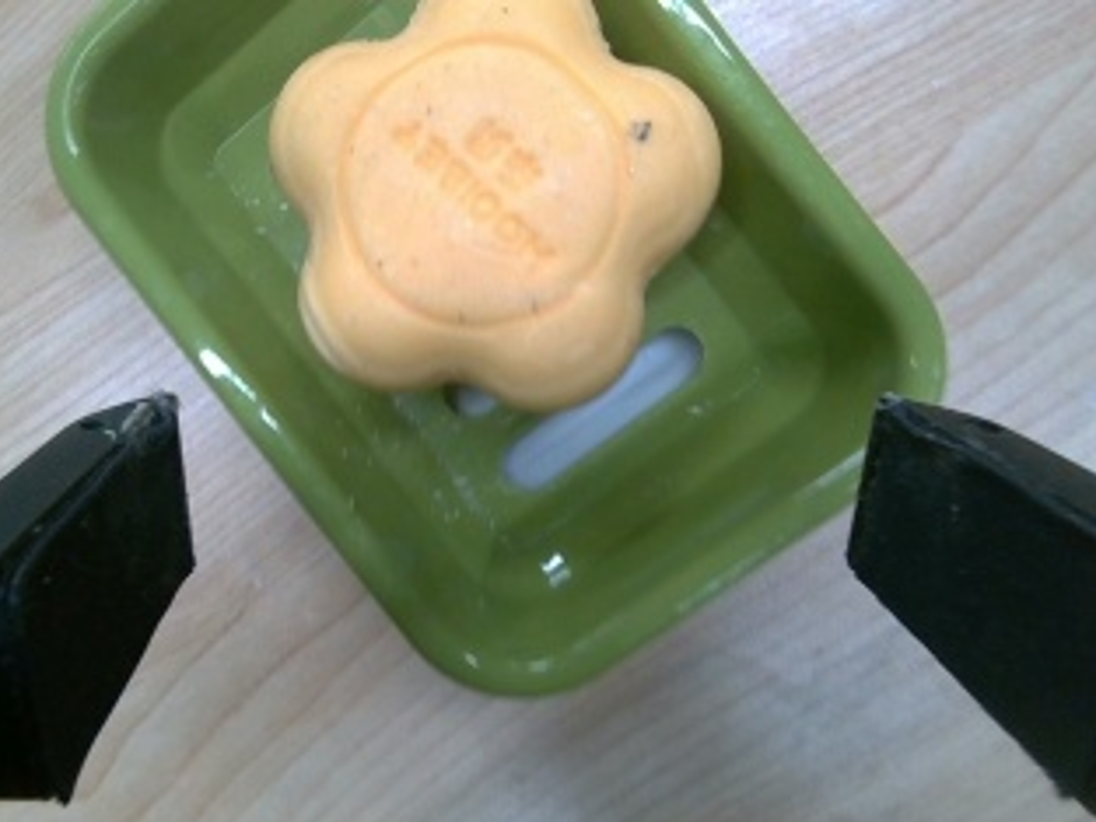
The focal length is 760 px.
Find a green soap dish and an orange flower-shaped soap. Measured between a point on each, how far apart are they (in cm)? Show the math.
Green soap dish: pixel (526, 578), depth ~ 13.6 cm
Orange flower-shaped soap: pixel (495, 162), depth ~ 9.7 cm
Offset in the image plane ~ 6.2 cm
Depth offset = 13.6 - 9.7 = 3.9 cm
Distance = sqrt(offset in the image plane**2 + depth offset**2) = sqrt(6.2**2 + 3.9**2) = 7.3 cm
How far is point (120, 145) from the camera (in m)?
0.118
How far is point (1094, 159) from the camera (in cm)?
13.1
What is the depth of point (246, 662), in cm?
16.2
